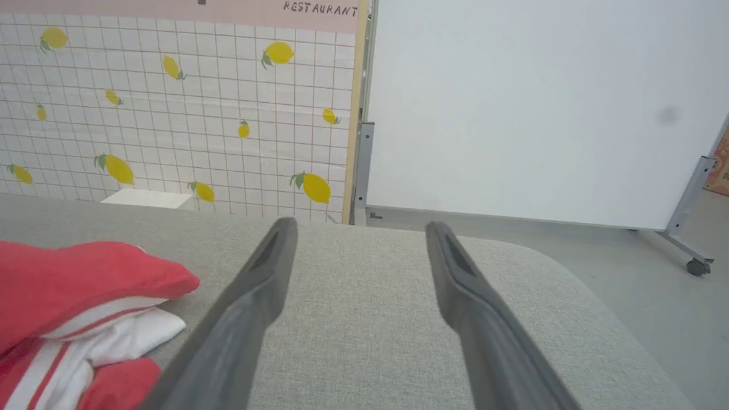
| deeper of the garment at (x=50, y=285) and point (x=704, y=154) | point (x=704, y=154) |
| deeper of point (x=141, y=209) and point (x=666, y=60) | point (x=666, y=60) |
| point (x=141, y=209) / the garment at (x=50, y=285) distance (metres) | 0.29 |
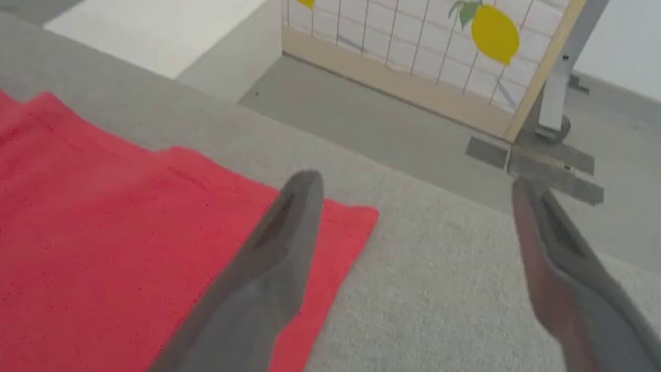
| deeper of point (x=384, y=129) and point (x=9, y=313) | point (x=384, y=129) |
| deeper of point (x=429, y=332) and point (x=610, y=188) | point (x=610, y=188) |
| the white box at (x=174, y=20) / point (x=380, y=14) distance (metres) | 0.32 |
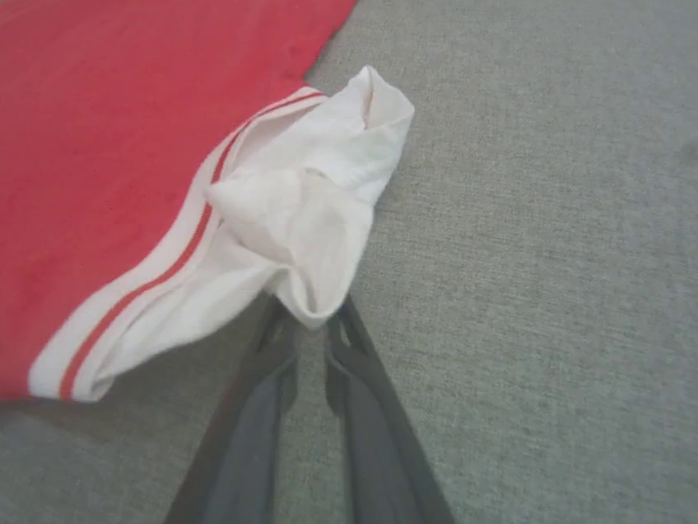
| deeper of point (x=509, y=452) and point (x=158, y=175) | point (x=158, y=175) |
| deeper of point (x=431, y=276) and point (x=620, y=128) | point (x=620, y=128) |
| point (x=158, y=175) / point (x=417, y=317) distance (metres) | 0.12 |
